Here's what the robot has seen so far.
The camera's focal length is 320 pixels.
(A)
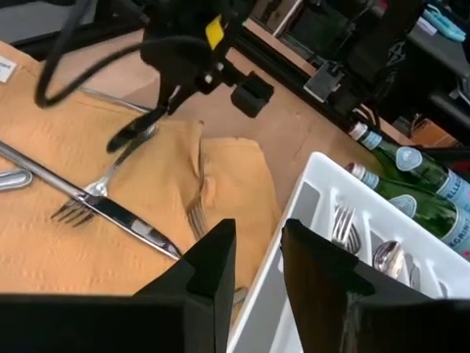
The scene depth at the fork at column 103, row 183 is 31.9 centimetres.
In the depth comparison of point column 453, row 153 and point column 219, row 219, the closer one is point column 219, row 219.
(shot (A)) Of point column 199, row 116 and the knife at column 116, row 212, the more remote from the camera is point column 199, row 116.
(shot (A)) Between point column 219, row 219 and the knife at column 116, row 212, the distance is 11.4 centimetres.
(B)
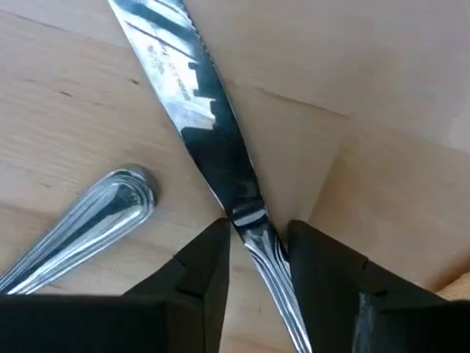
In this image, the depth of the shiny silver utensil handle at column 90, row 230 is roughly 10.9 centimetres.
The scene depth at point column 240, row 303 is 12.1 centimetres.
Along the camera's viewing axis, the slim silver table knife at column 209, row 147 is 10.0 centimetres out.
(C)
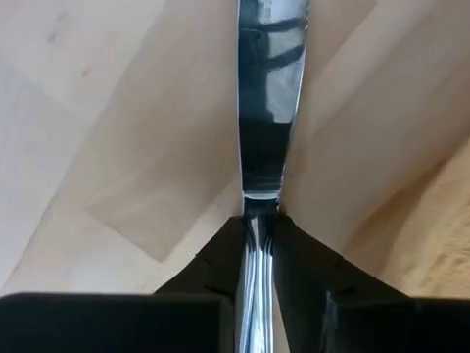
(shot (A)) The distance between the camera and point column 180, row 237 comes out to 32.2 centimetres.
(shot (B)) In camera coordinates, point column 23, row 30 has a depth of 9.3 centimetres.
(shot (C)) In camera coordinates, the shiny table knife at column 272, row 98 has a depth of 9.0 centimetres.
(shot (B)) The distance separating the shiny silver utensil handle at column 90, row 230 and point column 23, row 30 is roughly 6.7 centimetres.
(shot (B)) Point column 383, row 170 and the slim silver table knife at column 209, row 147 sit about 5.6 centimetres from each other.
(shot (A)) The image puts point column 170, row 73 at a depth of 28.1 centimetres.
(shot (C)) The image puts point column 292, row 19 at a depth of 8.4 centimetres.
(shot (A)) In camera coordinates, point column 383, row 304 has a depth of 5.3 centimetres.
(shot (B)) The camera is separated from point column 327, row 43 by 9.2 centimetres.
